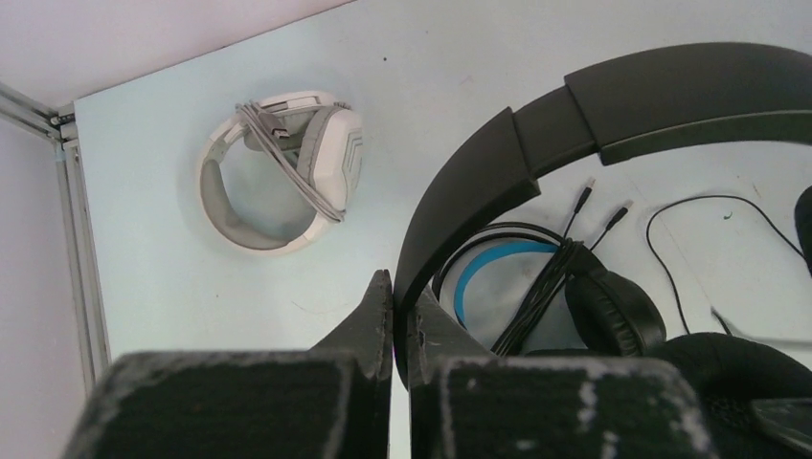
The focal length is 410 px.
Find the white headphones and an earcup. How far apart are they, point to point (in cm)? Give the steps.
White headphones: at (300, 126), depth ≈ 43.6 cm
Earcup: at (613, 310), depth ≈ 36.6 cm
Gap across the image ≈ 34.9 cm
Depth gap = 43.6 - 36.6 = 7.0 cm
Total distance = √(gap across the image² + depth gap²) = √(34.9² + 7.0²) = 35.6 cm
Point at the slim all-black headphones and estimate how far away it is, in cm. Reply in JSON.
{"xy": [661, 99], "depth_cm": 7.0}
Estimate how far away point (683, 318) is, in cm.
44.7
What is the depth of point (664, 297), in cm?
45.4
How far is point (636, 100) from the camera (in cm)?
7.2
